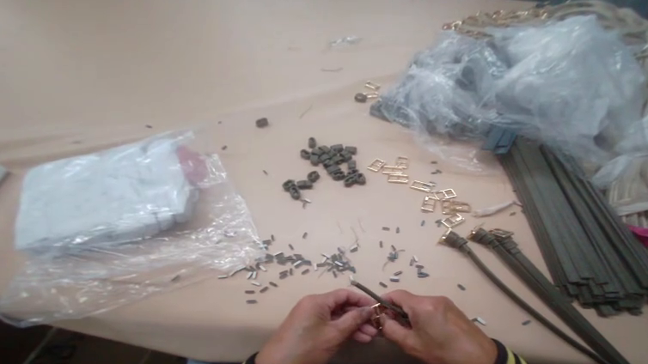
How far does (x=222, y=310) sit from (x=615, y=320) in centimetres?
42.6

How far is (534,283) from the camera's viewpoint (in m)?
0.255

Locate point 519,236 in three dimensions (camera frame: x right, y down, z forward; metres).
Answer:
(0.256, 0.090, 0.312)

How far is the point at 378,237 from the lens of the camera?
32.3cm

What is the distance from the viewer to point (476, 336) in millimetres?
166

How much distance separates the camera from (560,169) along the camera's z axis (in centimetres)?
35.2

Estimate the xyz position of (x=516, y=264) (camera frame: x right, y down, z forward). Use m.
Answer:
(0.228, 0.125, 0.274)

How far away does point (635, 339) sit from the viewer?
201 mm

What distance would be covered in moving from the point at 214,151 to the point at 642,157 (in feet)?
1.972

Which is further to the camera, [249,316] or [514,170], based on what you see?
[514,170]

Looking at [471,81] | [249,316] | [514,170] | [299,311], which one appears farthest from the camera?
[471,81]

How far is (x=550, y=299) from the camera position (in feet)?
0.788

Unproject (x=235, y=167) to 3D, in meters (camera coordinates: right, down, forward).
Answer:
(-0.123, -0.023, 0.434)

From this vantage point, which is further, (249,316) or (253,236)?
(253,236)

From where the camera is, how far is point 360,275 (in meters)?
0.288

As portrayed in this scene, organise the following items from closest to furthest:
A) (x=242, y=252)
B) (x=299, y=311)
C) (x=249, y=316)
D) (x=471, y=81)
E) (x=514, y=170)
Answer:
(x=299, y=311) → (x=249, y=316) → (x=242, y=252) → (x=514, y=170) → (x=471, y=81)

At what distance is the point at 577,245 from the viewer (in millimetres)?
270

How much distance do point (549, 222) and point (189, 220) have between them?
1.501 ft

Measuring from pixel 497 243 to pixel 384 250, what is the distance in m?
0.138

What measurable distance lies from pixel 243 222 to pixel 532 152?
0.436m

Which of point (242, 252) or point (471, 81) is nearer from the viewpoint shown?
point (242, 252)

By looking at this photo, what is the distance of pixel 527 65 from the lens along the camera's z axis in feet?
1.294

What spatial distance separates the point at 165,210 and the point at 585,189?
1.716ft
